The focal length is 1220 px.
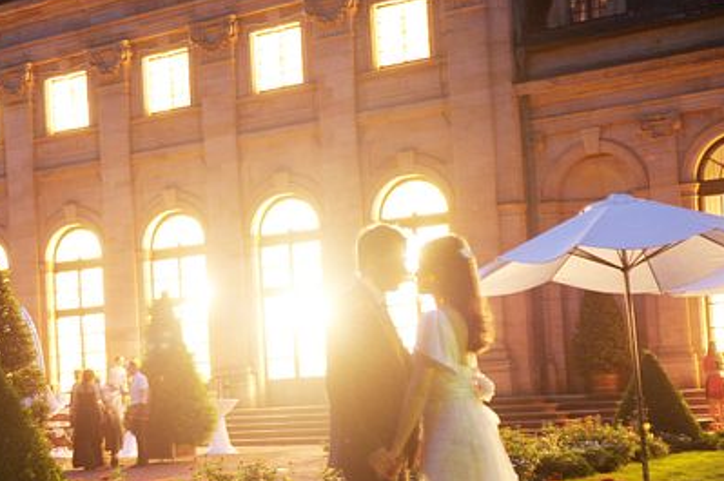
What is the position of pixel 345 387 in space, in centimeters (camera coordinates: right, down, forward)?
(-8, 76, 627)

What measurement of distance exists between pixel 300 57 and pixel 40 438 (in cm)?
2087

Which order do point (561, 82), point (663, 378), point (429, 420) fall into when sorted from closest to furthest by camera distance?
point (429, 420)
point (663, 378)
point (561, 82)

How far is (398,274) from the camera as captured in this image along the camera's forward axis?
6.26 m

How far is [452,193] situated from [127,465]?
963 cm

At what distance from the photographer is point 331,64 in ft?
94.2

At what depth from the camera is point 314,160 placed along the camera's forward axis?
95.1ft

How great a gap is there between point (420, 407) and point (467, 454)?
13.2 inches

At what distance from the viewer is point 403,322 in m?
28.4

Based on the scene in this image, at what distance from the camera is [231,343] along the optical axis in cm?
2931

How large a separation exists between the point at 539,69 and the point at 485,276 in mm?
12546

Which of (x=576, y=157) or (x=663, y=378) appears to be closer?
(x=663, y=378)

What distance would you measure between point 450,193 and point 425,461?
70.7 feet

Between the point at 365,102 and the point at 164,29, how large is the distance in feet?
19.6

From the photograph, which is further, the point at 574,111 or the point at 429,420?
the point at 574,111

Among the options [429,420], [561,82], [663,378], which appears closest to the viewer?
[429,420]

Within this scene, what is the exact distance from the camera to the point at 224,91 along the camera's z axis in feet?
98.0

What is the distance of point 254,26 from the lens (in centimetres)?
2996

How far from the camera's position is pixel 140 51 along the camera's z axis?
31.3 m

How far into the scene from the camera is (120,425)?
23.5 m

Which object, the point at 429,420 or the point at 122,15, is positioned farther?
the point at 122,15

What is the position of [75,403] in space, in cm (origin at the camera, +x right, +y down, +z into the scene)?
(-517, 294, 2156)

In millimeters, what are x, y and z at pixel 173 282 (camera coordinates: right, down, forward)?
(-4802, 1054, 30798)
